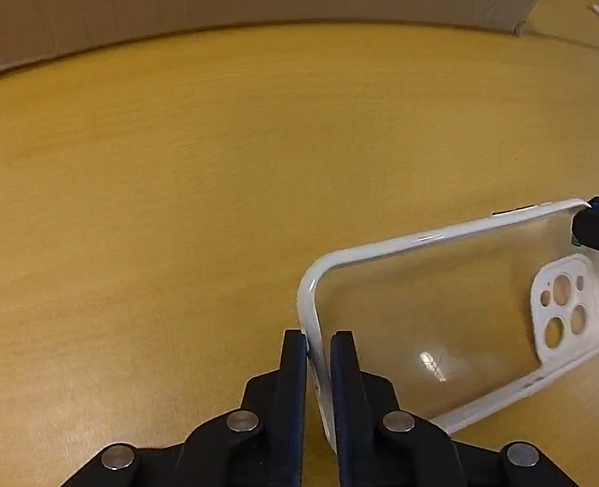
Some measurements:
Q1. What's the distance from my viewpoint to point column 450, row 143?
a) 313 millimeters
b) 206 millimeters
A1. b

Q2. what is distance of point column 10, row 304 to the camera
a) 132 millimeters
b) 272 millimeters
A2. a

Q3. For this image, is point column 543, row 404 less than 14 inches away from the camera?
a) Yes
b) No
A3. a

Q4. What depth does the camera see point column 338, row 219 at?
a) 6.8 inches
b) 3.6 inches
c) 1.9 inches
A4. a

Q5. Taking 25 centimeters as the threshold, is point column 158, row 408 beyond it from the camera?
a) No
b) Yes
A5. a

